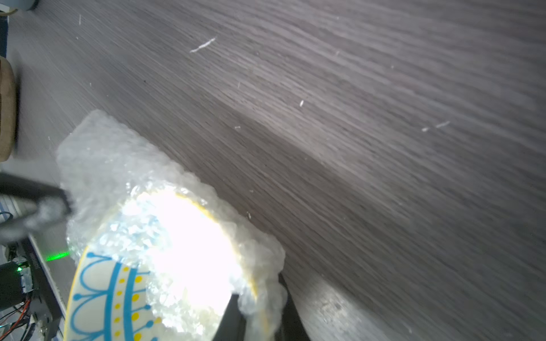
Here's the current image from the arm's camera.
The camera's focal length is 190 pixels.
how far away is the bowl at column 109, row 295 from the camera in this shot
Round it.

5 inches

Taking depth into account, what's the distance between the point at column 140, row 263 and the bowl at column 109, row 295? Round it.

1 inch

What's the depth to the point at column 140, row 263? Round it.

5 inches

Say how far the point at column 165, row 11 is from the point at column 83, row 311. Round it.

8 inches

